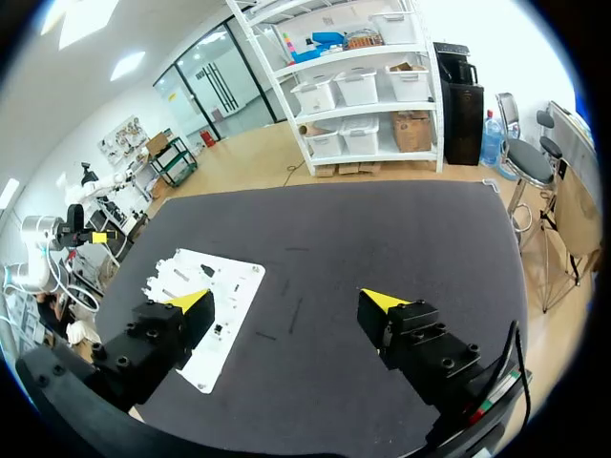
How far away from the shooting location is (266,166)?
2.065 m

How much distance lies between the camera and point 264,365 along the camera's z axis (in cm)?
23.7

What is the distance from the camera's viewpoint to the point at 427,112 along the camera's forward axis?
1.001m

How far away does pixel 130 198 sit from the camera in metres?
2.790

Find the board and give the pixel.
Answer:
(235, 286)

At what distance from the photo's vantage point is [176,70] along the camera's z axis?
2352 mm

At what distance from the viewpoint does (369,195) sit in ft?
1.267

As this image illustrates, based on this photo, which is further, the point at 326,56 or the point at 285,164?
the point at 285,164

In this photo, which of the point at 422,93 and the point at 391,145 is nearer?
the point at 422,93

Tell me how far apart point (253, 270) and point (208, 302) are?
26.6 cm

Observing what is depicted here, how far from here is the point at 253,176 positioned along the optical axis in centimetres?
203.2

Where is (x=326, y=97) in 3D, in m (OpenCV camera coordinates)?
(0.208, -0.828, 1.141)

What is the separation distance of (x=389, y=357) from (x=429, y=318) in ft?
0.077

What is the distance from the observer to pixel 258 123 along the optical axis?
3.067 meters

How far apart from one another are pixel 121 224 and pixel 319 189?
11.087 feet

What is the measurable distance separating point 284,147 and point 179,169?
81.29 inches

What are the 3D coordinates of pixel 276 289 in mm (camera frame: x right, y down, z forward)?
(-30, 110, 322)

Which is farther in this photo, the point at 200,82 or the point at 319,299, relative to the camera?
the point at 200,82
